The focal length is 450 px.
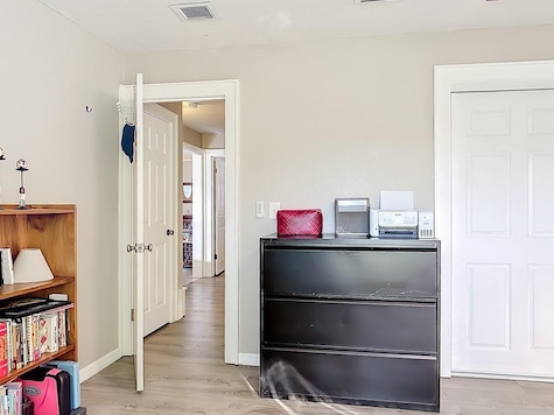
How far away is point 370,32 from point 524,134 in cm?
132

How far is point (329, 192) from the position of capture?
335cm

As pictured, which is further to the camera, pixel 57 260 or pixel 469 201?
pixel 469 201

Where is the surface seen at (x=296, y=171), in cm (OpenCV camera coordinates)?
(15, -27, 339)

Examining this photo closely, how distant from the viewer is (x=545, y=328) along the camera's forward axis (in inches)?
127

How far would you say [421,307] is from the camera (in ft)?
8.82

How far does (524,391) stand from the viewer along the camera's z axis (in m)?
3.01

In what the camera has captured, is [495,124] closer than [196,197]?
Yes

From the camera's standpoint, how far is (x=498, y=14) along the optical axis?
114 inches

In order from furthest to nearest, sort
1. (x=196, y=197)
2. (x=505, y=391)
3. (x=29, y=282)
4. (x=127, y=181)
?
1. (x=196, y=197)
2. (x=127, y=181)
3. (x=505, y=391)
4. (x=29, y=282)

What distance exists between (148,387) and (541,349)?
275cm

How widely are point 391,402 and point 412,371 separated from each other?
0.76 feet

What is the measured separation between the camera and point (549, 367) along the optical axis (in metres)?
3.21

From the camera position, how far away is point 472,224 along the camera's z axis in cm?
328

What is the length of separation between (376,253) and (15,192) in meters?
2.14

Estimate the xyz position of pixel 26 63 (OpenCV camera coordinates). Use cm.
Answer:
(-147, -85, 257)

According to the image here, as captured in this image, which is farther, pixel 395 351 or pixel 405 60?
pixel 405 60

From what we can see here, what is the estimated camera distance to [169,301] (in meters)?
4.60

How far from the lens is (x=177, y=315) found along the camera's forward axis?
4.77m

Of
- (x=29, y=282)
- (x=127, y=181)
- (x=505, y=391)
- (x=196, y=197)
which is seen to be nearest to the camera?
(x=29, y=282)

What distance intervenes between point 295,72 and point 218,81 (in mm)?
605

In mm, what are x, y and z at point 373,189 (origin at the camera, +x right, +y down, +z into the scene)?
(712, -136, 3293)

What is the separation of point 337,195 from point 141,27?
6.05ft
